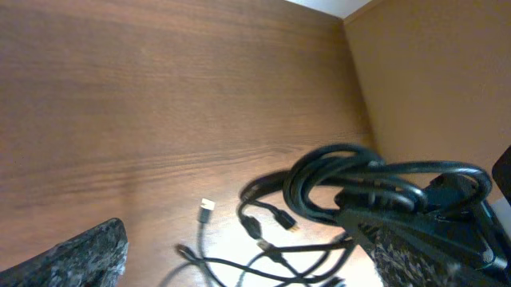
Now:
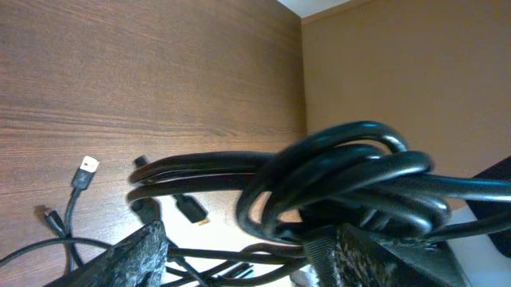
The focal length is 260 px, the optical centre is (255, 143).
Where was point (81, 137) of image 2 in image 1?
[169, 177]
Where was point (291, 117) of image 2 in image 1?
[352, 120]
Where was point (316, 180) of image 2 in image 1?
moved
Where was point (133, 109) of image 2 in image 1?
[206, 144]
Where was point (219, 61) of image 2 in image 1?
[272, 83]
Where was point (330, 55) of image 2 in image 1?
[380, 47]
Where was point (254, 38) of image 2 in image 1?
[299, 52]
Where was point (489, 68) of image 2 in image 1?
out of view
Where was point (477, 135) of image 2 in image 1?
out of view
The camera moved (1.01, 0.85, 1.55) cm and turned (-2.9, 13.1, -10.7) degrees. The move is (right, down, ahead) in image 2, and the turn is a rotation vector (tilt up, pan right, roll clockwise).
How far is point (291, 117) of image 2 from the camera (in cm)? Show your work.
In image 1: (352, 120)
Lens distortion: small
With the camera's turn undone = (352, 120) rotated by (2.9, -13.1, 10.7) degrees = (293, 121)
Parallax in y = 121 - 117 = 4 px, too small to triangulate
Depth ~ 84.9 cm
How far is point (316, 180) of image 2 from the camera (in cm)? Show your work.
In image 1: it moved, so can't triangulate
Depth ~ 8.6 cm
